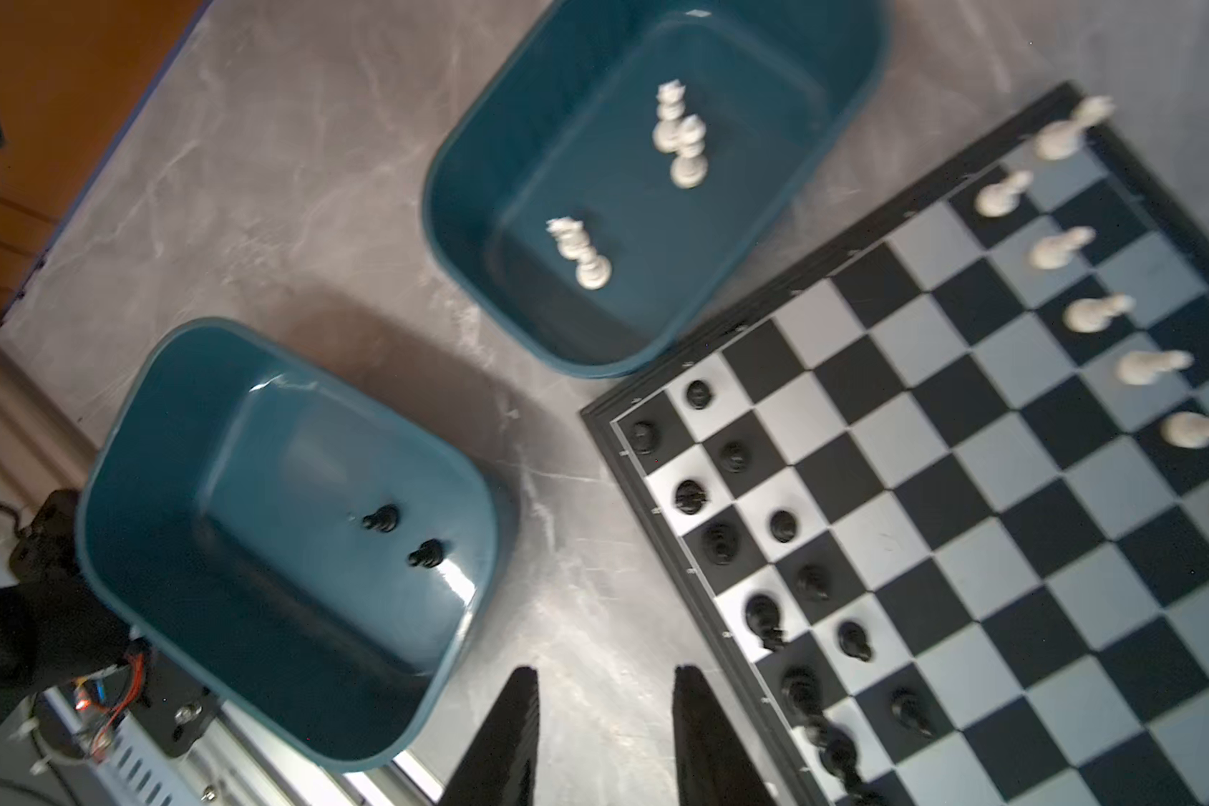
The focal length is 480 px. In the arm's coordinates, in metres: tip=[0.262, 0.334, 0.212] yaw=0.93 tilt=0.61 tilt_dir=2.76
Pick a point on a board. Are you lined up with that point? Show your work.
Board: at (1086, 628)
Going straight down, the gripper lands at: (657, 553)
Gap right in the picture ≈ 0.207 m
Gap up in the picture ≈ -0.030 m
Picture right, in the arm's axes = (cos(yaw), sin(yaw)) = (cos(0.93), sin(0.93)) = (0.598, 0.802)
Picture up, in the arm's axes = (-sin(yaw), cos(yaw)) = (-0.802, 0.598)
Move = gap right · picture right + gap up · picture up = 0.207 · (0.598, 0.802) + (-0.030) · (-0.802, 0.598) = (0.148, 0.148) m
Target = tip + move = (0.262, 0.334) + (0.148, 0.148) = (0.410, 0.482) m
Distance to move = √(0.148² + 0.148²) = 0.209 m
Lined up (within 0.02 m)? 0.209 ≥ 0.02, so no
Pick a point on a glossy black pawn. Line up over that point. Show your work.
Glossy black pawn: at (780, 523)
Going straight down, the gripper lands at: (657, 553)
Gap right in the picture ≈ 0.067 m
Gap up in the picture ≈ 0.016 m
Picture right, in the arm's axes = (cos(yaw), sin(yaw)) = (cos(0.93), sin(0.93)) = (0.598, 0.802)
Picture up, in the arm's axes = (-sin(yaw), cos(yaw)) = (-0.802, 0.598)
Move = gap right · picture right + gap up · picture up = 0.067 · (0.598, 0.802) + 0.016 · (-0.802, 0.598) = (0.027, 0.063) m
Target = tip + move = (0.262, 0.334) + (0.027, 0.063) = (0.289, 0.397) m
Distance to move = √(0.027² + 0.063²) = 0.069 m
Lined up before the move (within 0.02 m)? 0.069 ≥ 0.02, so no
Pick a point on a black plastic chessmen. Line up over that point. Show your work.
Black plastic chessmen: at (689, 496)
Going straight down, the gripper lands at: (657, 553)
Gap right in the picture ≈ 0.019 m
Gap up in the picture ≈ 0.029 m
Picture right, in the arm's axes = (cos(yaw), sin(yaw)) = (cos(0.93), sin(0.93)) = (0.598, 0.802)
Picture up, in the arm's axes = (-sin(yaw), cos(yaw)) = (-0.802, 0.598)
Move = gap right · picture right + gap up · picture up = 0.019 · (0.598, 0.802) + 0.029 · (-0.802, 0.598) = (-0.012, 0.033) m
Target = tip + move = (0.262, 0.334) + (-0.012, 0.033) = (0.250, 0.367) m
Distance to move = √((-0.012)² + 0.033²) = 0.035 m
Lined up before the move (within 0.02 m)? 0.035 ≥ 0.02, so no
